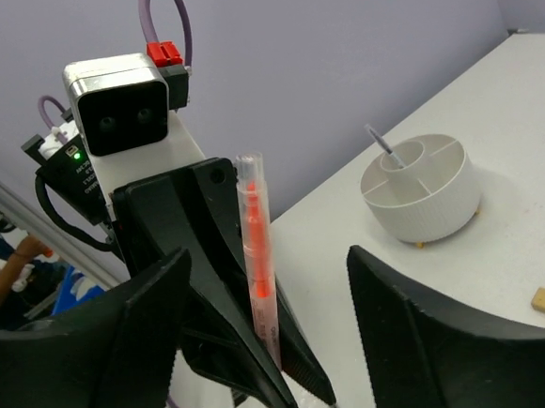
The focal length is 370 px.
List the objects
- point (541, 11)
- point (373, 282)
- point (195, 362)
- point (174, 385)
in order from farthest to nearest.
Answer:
1. point (541, 11)
2. point (174, 385)
3. point (195, 362)
4. point (373, 282)

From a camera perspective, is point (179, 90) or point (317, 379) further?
point (179, 90)

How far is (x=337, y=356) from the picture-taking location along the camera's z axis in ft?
1.565

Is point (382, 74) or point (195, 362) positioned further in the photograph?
point (382, 74)

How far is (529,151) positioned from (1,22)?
837 millimetres

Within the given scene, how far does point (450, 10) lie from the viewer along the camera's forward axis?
30.51 inches

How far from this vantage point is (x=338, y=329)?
506 mm

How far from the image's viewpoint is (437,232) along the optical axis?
0.486m

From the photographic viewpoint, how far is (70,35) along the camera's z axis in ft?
2.015

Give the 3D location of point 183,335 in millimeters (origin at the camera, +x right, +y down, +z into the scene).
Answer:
(-44, 65, 183)

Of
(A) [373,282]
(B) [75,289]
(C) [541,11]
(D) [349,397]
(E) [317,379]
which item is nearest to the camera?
(A) [373,282]

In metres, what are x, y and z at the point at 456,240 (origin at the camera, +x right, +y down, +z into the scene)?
(0.248, 0.049, 0.496)

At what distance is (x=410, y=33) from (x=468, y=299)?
58.6cm

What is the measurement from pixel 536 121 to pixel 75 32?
2.494 feet

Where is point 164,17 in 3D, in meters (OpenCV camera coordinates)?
(-0.189, -0.328, 0.641)

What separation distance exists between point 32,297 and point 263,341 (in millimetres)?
1503

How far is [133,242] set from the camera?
0.587ft

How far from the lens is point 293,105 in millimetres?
767

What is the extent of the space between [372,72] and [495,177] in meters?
0.366

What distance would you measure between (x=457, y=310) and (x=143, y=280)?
0.263 ft

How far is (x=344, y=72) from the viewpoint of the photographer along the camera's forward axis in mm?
767

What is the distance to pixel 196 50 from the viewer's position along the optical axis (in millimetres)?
676

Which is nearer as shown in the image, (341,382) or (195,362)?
(195,362)
